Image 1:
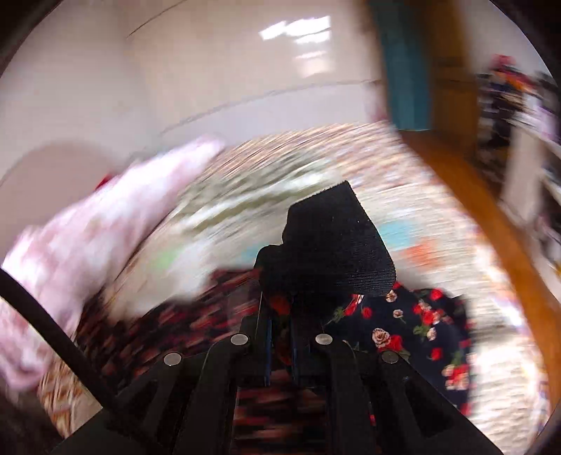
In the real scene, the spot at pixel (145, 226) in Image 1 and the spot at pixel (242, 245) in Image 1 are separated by 38.1 cm, point to point.
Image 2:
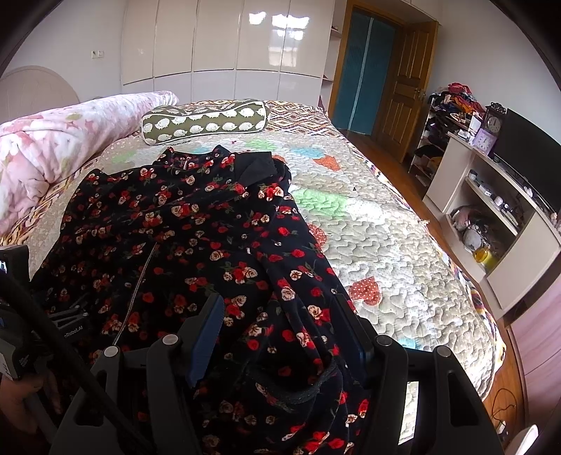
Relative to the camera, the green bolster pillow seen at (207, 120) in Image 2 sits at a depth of 56.1 cm.
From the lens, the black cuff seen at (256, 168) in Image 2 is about 31.3 cm away.
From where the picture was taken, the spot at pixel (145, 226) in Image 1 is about 61.9 cm away.
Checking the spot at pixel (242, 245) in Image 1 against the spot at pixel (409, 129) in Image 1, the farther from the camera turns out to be the spot at pixel (409, 129) in Image 1.
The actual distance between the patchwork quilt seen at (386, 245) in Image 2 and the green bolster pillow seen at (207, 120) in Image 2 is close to 59.4 cm.
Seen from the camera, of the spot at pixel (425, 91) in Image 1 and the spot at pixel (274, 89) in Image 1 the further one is the spot at pixel (425, 91) in Image 1.
